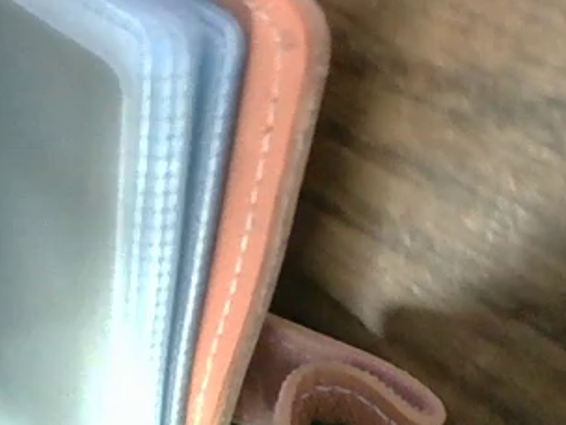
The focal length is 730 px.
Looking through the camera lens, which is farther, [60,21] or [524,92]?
[60,21]

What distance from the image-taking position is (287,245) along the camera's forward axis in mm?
93

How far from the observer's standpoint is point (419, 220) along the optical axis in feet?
0.257

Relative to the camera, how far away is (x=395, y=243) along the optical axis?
0.081 meters

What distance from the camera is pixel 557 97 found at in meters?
0.064

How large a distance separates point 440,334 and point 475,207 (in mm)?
17

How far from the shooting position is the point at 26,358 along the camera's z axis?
0.131m

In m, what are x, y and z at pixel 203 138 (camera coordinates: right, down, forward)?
(-0.009, -0.008, 0.080)

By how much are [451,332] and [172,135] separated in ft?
0.124

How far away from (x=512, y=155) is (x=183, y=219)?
0.126ft

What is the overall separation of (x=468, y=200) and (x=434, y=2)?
0.77 inches

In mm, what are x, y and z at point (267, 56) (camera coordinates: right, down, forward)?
(-2, -16, 76)

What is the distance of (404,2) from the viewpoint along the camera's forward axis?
7.0cm

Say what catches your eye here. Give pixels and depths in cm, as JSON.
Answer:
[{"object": "holder", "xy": [254, 114], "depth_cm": 7.9}]

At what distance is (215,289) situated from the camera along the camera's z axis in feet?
0.295

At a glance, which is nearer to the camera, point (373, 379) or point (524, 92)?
point (524, 92)

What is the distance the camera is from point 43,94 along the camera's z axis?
3.70 inches
